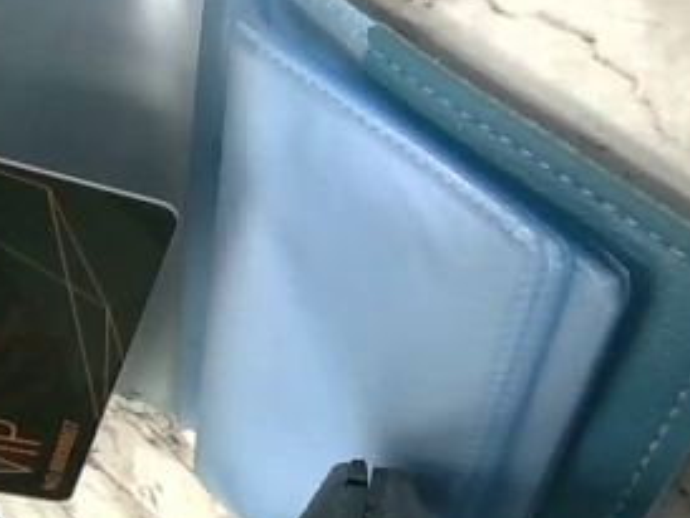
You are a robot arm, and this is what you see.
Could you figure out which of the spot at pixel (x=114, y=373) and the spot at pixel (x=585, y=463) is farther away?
For the spot at pixel (x=114, y=373) versus the spot at pixel (x=585, y=463), the deeper object is the spot at pixel (x=114, y=373).
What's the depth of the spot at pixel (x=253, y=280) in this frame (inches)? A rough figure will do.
In this image, the depth of the spot at pixel (x=253, y=280) is roughly 6 inches.
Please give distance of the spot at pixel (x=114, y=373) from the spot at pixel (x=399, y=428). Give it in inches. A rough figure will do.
The Euclidean distance from the spot at pixel (x=114, y=373) to the spot at pixel (x=399, y=428) measures 2 inches.
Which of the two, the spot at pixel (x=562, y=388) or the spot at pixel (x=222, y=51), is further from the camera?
Of the two, the spot at pixel (x=562, y=388) and the spot at pixel (x=222, y=51), the farther is the spot at pixel (x=222, y=51).
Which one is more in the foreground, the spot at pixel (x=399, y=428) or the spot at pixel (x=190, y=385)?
For the spot at pixel (x=399, y=428) versus the spot at pixel (x=190, y=385), closer to the camera is the spot at pixel (x=399, y=428).
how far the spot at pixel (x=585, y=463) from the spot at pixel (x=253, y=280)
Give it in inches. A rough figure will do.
Straight-line distance, the spot at pixel (x=585, y=463) to the spot at pixel (x=253, y=280): 2 inches.
